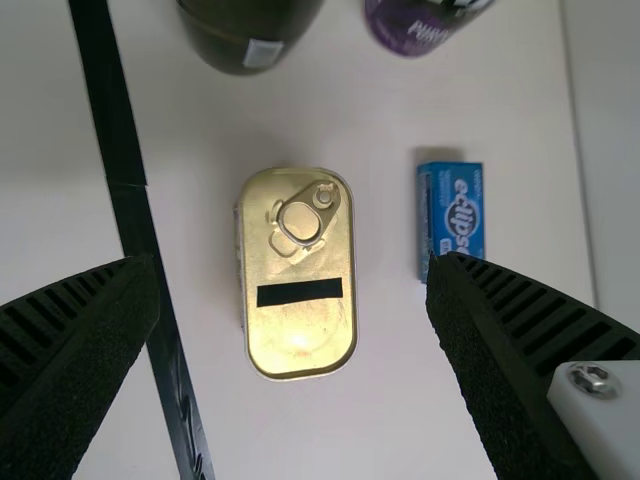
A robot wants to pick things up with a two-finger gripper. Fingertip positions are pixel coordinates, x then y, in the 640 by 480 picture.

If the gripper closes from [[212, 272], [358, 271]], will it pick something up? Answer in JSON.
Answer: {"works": true}

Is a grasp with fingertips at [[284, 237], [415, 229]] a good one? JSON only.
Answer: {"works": false, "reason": "finger_hits_object"}

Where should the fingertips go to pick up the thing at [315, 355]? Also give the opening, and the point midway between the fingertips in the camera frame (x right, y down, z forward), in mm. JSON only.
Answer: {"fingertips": [[214, 274], [357, 263]], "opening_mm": 79, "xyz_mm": [-17, 16, 213]}

